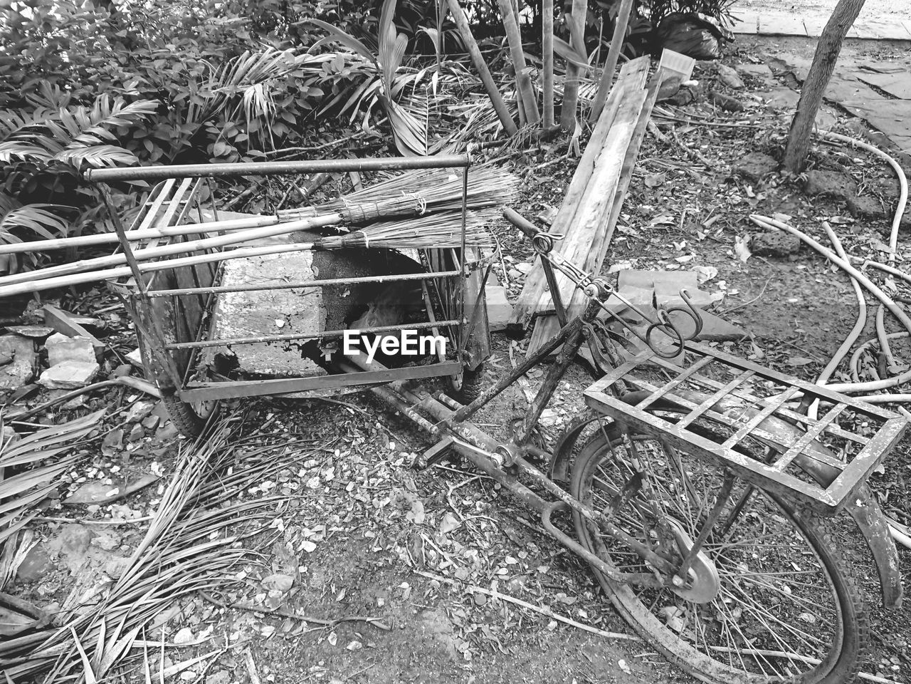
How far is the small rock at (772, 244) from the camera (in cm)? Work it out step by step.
Edge pixels: (750, 244), (800, 244)
Physical size ~ 36.0 cm
Size in pixels = 800 - 750 = 50 px
Focal length ~ 570 px
Depth = focal length * physical size / size in pixels = 570 * 36.0 / 50 = 410.4 cm
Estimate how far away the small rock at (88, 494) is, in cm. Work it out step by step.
Edge pixels: (71, 494), (119, 493)
Physical size ~ 23.9 cm
Size in pixels = sqrt((119 - 71)**2 + (494 - 493)**2) = 48 px
Depth = focal length * physical size / size in pixels = 570 * 23.9 / 48 = 283.8 cm
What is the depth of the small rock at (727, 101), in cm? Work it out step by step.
Edge pixels: (708, 96), (743, 108)
Physical size ~ 37.0 cm
Size in pixels = sqrt((743 - 708)**2 + (108 - 96)**2) = 37 px
Depth = focal length * physical size / size in pixels = 570 * 37.0 / 37 = 570.0 cm
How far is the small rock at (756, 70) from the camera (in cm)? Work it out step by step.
Edge pixels: (735, 68), (771, 71)
Physical size ~ 39.5 cm
Size in pixels = sqrt((771 - 735)**2 + (71 - 68)**2) = 36 px
Depth = focal length * physical size / size in pixels = 570 * 39.5 / 36 = 625.4 cm
